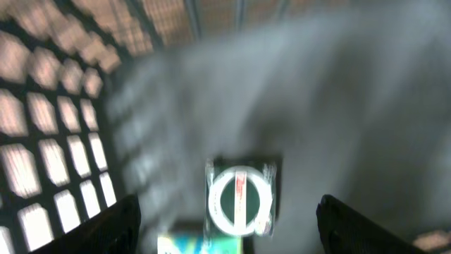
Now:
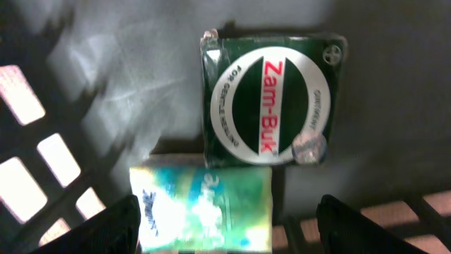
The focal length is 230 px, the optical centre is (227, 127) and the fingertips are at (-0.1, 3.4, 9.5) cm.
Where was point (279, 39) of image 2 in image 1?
[243, 161]
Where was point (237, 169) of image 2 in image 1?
[222, 237]
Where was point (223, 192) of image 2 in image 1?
[214, 252]
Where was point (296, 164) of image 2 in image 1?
[257, 236]
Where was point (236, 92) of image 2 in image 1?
[222, 191]
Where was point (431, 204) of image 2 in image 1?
out of view
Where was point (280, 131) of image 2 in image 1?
[246, 215]
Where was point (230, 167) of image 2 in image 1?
[217, 236]
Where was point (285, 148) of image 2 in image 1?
[249, 225]
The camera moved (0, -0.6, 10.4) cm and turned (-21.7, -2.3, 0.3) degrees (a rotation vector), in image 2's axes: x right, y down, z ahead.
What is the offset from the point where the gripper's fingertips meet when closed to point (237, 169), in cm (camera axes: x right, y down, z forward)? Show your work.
Match in image 1: (222, 237)
Lens distortion: small
Corrected for the turn = (222, 237) rotated by (21.7, 2.3, -0.3) degrees = (232, 143)
Disparity in y = 143 - 169 = -26 px
Pixels from centre = 143 - 127 = 16 px
Depth = (focal length · move down - pixels from centre · move ahead) / disparity = (230 · (-0.6) - 16 · 10.4) / (-26) = (-138 - 166.4) / (-26) = -304.4 / (-26) = 11.7 cm
Right of the camera = (x - centre x) · depth / focal length = (237 - 227) · 11.7 / 230 = 0.5 cm
Down from the camera = (y - centre y) · depth / focal length = (169 - 127) · 11.7 / 230 = 2.1 cm
From the fingertips = (right, down, depth) - fingertips = (0.5, 2.1, 11.7) - (-0.1, 3.4, 9.5) = (0.6, -1.3, 2.2) cm
Between the fingers? no
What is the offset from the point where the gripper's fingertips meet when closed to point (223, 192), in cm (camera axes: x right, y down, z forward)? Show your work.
Match in image 1: (214, 252)
Lens distortion: small
Corrected for the turn = (214, 252) rotated by (21.7, 2.3, -0.3) degrees = (225, 154)
Disparity in y = 154 - 192 = -38 px
Pixels from centre = 154 - 127 = 27 px
Depth = (focal length · move down - pixels from centre · move ahead) / disparity = (230 · (-0.6) - 27 · 10.4) / (-38) = (-138 - 280.8) / (-38) = -418.8 / (-38) = 11.0 cm
Right of the camera = (x - centre x) · depth / focal length = (223 - 227) · 11.0 / 230 = -0.2 cm
Down from the camera = (y - centre y) · depth / focal length = (192 - 127) · 11.0 / 230 = 3.1 cm
From the fingertips = (right, down, depth) - fingertips = (-0.2, 3.1, 11.0) - (-0.1, 3.4, 9.5) = (-0.1, -0.3, 1.5) cm
Between the fingers? maybe
